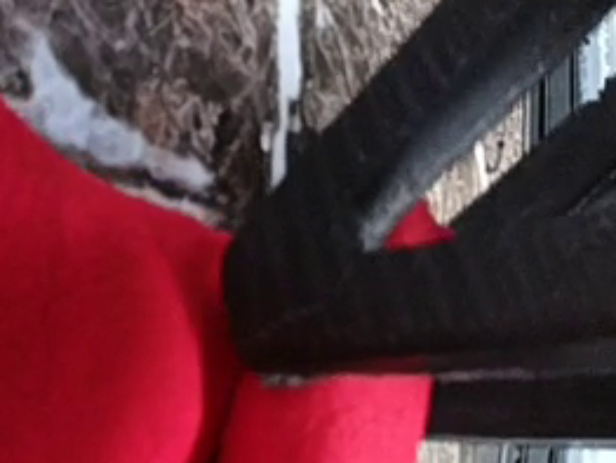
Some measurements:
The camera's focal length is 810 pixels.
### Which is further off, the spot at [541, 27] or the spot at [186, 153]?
the spot at [186, 153]

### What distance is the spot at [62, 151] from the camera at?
0.078 meters

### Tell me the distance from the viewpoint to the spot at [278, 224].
0.082 meters

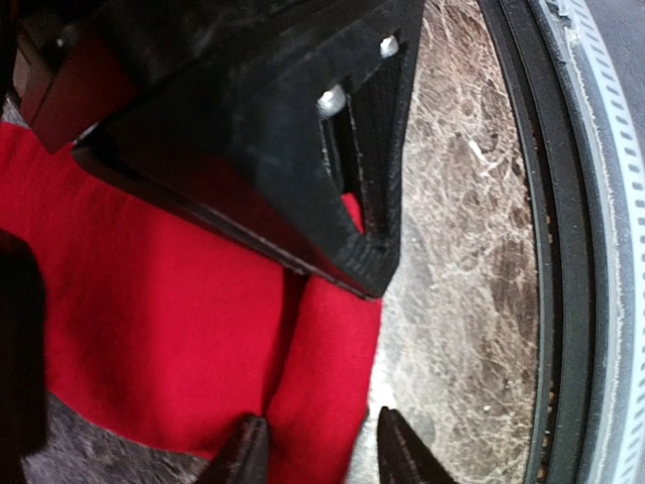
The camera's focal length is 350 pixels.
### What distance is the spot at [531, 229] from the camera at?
0.125 meters

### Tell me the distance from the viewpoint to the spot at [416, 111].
0.120 meters

